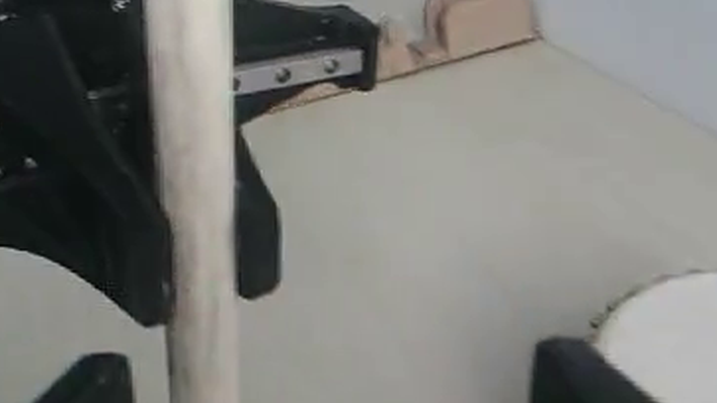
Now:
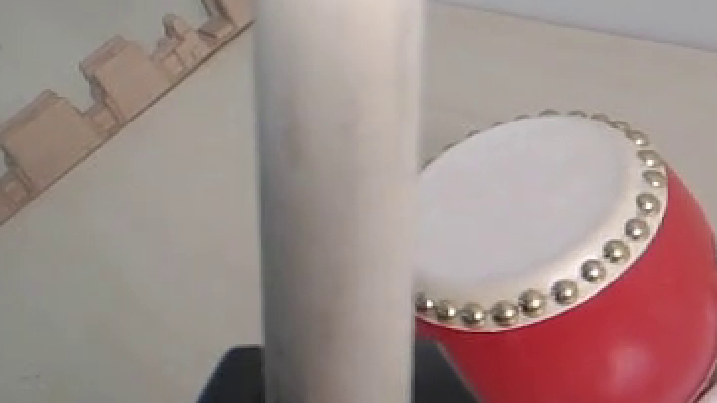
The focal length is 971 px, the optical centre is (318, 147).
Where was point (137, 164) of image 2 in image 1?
[301, 148]
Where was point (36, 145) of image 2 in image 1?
hidden
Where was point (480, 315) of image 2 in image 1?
out of view
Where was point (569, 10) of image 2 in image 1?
out of view
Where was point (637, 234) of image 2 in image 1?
out of view
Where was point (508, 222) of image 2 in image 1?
out of view
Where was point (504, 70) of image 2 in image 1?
out of view
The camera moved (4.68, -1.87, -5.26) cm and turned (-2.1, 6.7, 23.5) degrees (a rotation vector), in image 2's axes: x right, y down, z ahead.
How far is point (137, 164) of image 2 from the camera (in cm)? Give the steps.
Match in image 1: (301, 148)
Lens distortion: small
Without the rotation = (301, 148) rotated by (2.1, -6.7, -23.5) degrees = (184, 143)
Disparity in x = 184 - 137 = 47 px
Pixels from centre = 184 - 318 = -134 px
Depth = (focal length * move right - pixels from centre * move ahead) / disparity = (971 * 4.68 - (-134) * (-5.26)) / 47 = (4544.28 - 704.84) / 47 = 3839.44 / 47 = 81.7 cm
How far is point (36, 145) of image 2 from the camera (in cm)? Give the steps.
Match in image 1: hidden, so can't triangulate
Estimated depth ~ 86.6 cm
